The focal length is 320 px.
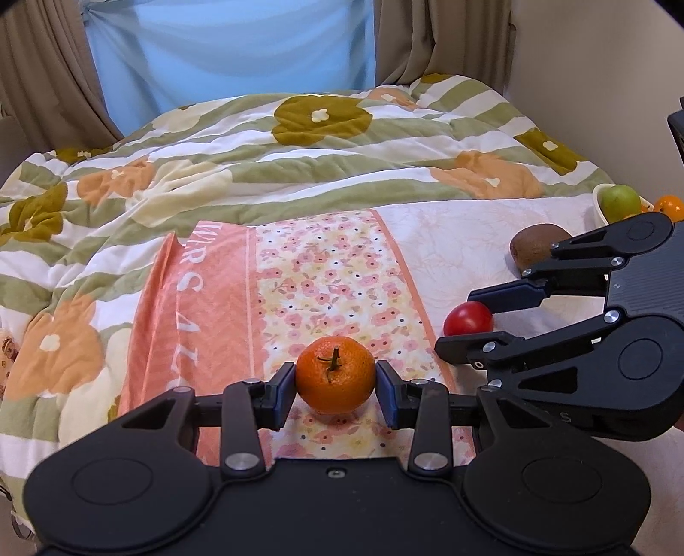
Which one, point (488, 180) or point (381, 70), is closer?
point (488, 180)

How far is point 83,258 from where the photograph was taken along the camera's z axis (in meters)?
0.54

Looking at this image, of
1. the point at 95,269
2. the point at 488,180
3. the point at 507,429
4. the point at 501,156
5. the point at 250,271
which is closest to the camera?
the point at 507,429

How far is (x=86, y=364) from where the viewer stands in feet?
1.23

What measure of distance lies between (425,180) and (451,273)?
0.46 m

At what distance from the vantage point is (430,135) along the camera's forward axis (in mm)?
722

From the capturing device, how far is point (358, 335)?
199 millimetres

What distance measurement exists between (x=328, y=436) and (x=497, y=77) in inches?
61.73

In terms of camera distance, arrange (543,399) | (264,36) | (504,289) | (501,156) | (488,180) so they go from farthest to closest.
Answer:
(264,36), (501,156), (488,180), (504,289), (543,399)

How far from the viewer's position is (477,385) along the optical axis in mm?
172

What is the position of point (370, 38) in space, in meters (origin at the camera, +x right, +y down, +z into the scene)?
(0.127, -1.030, 1.090)

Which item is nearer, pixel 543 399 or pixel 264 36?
pixel 543 399

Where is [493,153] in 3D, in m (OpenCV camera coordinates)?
(0.390, -0.325, 0.717)

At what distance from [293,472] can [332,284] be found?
17.6 cm

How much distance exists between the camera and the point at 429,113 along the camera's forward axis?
880mm

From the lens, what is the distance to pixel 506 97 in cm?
119.3

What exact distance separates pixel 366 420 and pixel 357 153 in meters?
0.65

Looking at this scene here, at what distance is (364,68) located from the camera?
1.22m

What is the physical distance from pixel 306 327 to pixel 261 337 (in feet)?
0.10

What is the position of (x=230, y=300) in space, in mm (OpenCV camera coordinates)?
(-77, 15, 213)

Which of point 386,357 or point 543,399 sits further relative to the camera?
point 386,357

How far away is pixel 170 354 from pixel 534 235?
0.27 meters

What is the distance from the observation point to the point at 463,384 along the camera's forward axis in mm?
173
